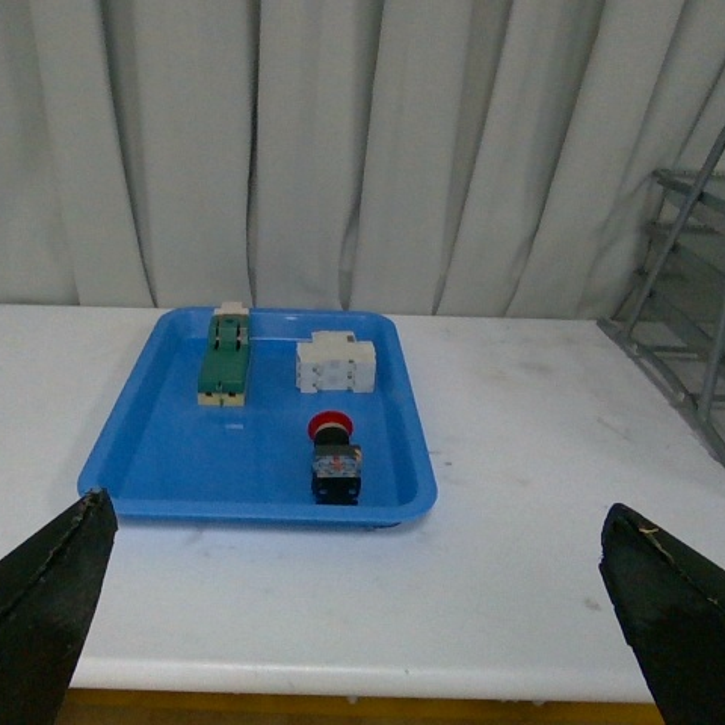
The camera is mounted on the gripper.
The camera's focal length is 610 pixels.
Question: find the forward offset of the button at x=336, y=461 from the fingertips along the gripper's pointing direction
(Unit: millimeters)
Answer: about 284 millimeters

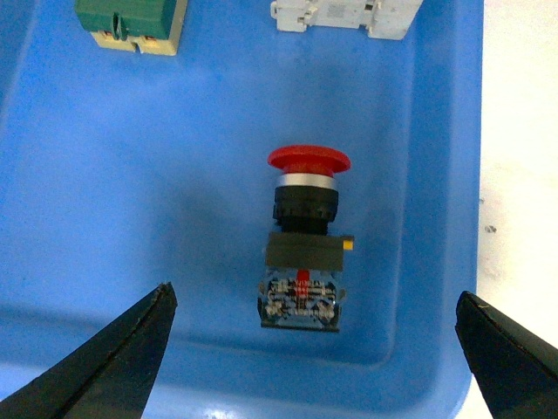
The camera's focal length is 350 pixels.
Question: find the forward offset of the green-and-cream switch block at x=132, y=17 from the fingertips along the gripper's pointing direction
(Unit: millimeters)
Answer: about 115 millimeters

